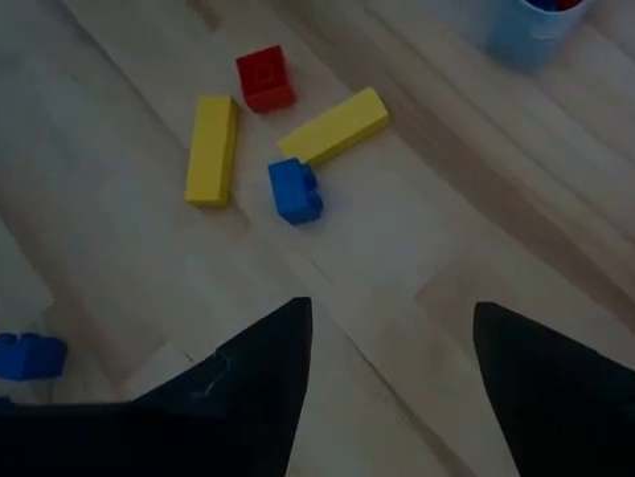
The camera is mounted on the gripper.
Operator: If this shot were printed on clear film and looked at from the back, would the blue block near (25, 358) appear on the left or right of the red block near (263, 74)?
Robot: right
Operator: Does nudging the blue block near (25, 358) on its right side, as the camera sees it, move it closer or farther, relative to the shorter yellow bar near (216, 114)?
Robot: farther
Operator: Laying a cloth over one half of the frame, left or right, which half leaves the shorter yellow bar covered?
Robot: left
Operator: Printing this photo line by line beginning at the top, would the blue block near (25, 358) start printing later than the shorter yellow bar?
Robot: yes
